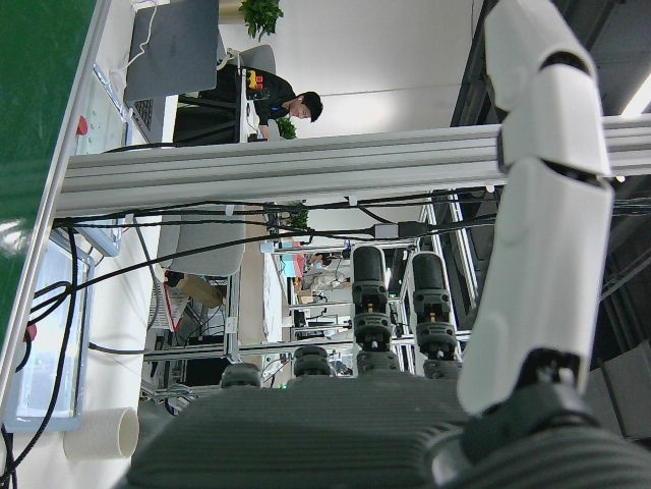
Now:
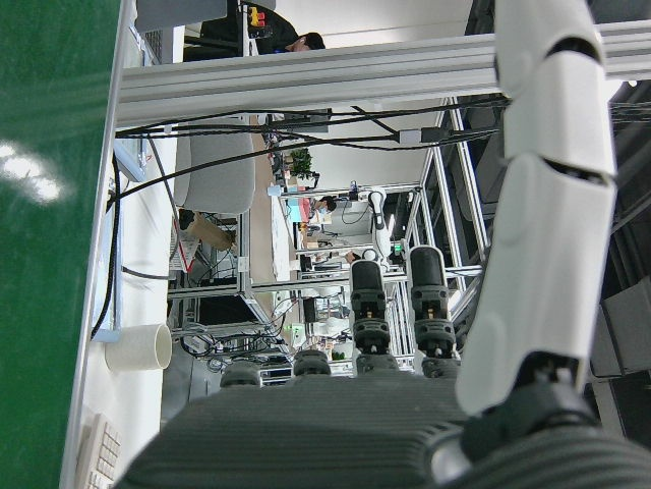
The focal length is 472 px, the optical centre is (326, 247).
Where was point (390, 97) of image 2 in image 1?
[364, 191]
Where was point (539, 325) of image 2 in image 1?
on the gripper
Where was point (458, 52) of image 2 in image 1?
[436, 147]
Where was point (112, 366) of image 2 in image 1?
[71, 455]
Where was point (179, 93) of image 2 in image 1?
[142, 183]
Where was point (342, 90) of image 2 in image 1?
[314, 183]
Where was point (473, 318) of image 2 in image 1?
on the gripper
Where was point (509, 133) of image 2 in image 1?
on the gripper
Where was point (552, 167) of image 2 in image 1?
on the gripper
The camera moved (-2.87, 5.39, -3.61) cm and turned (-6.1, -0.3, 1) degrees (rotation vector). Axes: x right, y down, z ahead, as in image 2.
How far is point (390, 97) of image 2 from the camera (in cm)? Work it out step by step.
Same point in image 1: (364, 191)
Lens distortion: small
Without the rotation = (364, 191) rotated by (6.1, 0.3, -1) degrees = (366, 138)
Shift in y = 138 - 97 = 41 px
Pixels from centre = 138 - 247 = -109 px
Depth = (focal length * move down - pixels from centre * move ahead) / shift = (472 * 5.39 - (-109) * (-3.61)) / 41 = (2544.08 - 393.49) / 41 = 2150.59 / 41 = 52.5 cm
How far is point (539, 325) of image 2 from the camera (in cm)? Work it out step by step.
Same point in image 1: it moves with the camera, so can't triangulate
Depth by eye: about 7.0 cm
